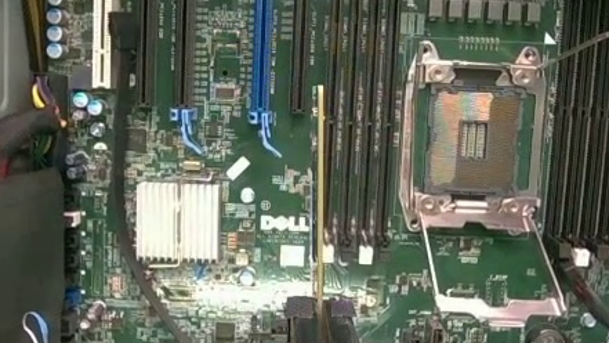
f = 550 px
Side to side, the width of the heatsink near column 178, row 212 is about 0.044 m.
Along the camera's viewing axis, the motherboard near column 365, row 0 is 0.286 m out.
